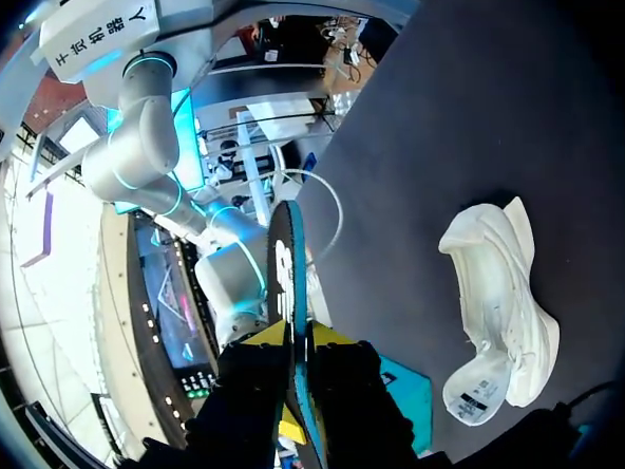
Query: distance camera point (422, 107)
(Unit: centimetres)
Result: 27
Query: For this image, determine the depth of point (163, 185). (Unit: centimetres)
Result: 42
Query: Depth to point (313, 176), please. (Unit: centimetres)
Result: 76
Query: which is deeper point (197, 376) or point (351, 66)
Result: point (197, 376)
